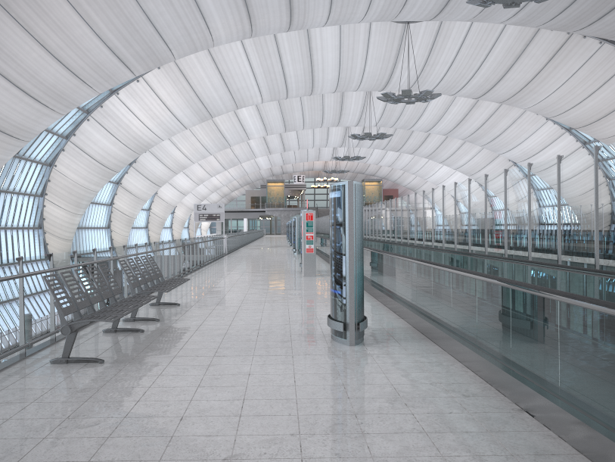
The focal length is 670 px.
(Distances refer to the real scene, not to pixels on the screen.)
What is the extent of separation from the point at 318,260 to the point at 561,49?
1061 inches

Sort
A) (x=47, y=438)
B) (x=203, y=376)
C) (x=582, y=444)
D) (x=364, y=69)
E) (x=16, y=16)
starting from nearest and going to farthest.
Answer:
(x=582, y=444) → (x=47, y=438) → (x=203, y=376) → (x=16, y=16) → (x=364, y=69)

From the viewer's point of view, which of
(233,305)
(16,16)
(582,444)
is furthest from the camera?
(16,16)

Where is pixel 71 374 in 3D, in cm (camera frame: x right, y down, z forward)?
(-221, 134, 625)

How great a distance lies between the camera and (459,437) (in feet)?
14.3

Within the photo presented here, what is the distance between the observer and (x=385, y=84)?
5012 centimetres

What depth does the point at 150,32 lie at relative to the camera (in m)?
29.2

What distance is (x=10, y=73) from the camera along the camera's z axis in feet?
90.7

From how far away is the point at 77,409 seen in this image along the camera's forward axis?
5043 mm

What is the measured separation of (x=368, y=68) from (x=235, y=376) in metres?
43.1

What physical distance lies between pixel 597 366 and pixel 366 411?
1669 mm

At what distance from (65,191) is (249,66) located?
1575 centimetres

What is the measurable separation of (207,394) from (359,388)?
49.8 inches

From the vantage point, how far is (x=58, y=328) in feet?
27.7

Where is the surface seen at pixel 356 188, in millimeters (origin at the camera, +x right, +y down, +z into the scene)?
(565, -484, 7737)

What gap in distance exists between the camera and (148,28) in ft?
94.8

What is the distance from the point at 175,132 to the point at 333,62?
526 inches

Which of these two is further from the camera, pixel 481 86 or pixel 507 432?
pixel 481 86

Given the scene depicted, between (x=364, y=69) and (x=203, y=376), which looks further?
(x=364, y=69)

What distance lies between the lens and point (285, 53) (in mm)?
44226

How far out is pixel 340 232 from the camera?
25.6 ft

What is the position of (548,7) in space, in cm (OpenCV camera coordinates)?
(1146, -1058, 3199)

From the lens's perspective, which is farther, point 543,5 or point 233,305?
point 543,5
